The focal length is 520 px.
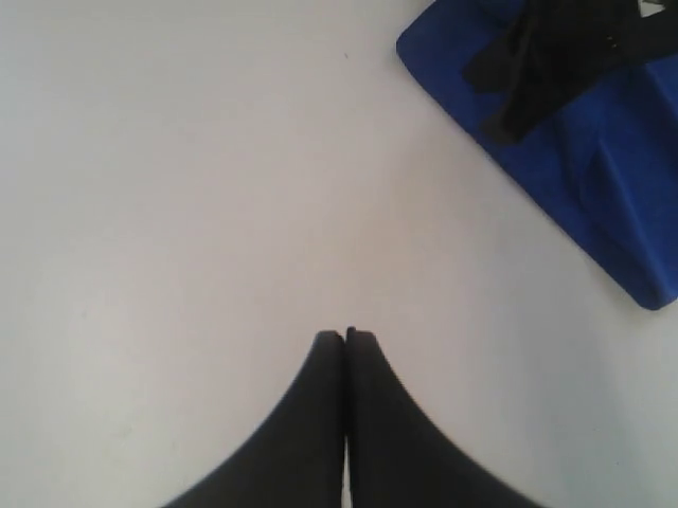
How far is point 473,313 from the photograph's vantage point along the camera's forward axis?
0.39 m

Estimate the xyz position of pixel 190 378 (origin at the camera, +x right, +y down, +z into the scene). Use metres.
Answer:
(-0.102, 0.102, 0.363)

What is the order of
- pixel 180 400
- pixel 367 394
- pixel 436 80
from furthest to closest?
pixel 436 80 > pixel 180 400 > pixel 367 394

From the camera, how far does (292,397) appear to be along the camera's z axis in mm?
87

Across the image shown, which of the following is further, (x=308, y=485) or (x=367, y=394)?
(x=367, y=394)

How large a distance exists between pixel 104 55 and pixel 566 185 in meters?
0.38

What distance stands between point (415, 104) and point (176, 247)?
225 mm

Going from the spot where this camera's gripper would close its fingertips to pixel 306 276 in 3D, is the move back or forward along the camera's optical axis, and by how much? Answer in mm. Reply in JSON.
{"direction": "forward", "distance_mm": 270}

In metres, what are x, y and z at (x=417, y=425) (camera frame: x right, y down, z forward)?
(0.012, 0.029, 0.079)

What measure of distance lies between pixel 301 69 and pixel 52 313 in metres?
0.27

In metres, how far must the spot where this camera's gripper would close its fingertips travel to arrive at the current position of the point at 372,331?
0.27

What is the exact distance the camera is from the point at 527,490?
361mm

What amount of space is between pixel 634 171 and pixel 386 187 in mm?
194

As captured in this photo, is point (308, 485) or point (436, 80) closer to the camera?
point (308, 485)

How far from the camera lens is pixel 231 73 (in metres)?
0.43

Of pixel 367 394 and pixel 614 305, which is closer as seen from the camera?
pixel 367 394

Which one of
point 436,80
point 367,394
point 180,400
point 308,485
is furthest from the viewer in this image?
point 436,80

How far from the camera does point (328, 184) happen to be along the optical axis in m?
0.41

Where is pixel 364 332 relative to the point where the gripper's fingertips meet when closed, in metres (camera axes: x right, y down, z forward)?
(0.019, 0.043, 0.263)

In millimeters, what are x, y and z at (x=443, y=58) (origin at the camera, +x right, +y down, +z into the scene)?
(87, -142, 431)

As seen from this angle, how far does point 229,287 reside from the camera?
1.255 ft

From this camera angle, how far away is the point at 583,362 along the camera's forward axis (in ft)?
1.27

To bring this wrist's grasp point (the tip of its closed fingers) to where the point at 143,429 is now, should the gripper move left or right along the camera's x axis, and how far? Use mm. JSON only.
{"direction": "left", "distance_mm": 131}

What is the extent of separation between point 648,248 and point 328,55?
0.29m

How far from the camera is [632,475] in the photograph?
0.37 meters

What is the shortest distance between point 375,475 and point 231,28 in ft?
1.42

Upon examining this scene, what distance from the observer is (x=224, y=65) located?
43.0 cm
